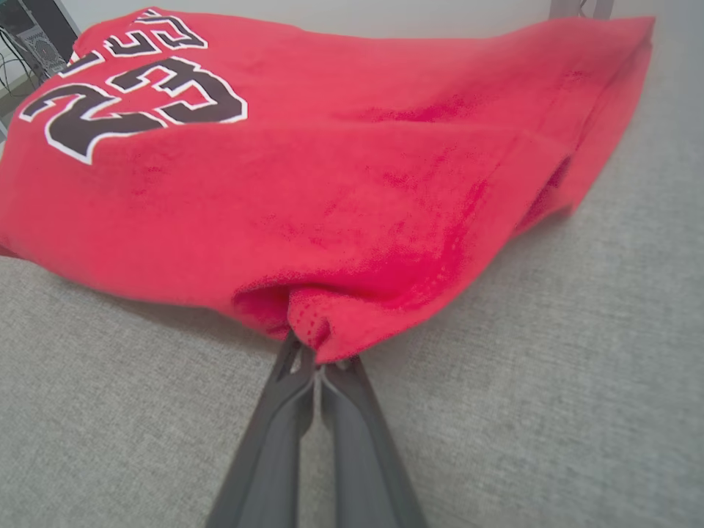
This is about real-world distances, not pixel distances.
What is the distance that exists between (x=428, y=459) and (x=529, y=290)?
0.066 m

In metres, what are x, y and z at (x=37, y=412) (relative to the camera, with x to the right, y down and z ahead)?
(-0.130, 0.062, 0.135)

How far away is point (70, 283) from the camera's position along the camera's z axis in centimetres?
17.9

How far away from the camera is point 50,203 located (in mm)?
144

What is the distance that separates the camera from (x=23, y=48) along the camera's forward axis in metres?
1.056

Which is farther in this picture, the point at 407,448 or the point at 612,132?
the point at 612,132

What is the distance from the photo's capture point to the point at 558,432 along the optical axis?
0.102 m

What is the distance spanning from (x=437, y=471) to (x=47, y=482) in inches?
5.35

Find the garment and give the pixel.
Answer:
(312, 183)

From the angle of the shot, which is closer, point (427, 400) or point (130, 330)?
point (427, 400)

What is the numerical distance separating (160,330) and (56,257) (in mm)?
58

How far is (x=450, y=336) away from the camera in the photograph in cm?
12.4

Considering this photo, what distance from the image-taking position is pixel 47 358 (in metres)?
0.151

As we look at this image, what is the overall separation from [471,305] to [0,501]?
187mm

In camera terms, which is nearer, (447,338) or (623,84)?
(447,338)

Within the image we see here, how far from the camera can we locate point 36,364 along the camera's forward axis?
0.150 m

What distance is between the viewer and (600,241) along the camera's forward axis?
0.141 meters

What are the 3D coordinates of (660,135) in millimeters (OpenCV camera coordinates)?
(135, -57, 171)
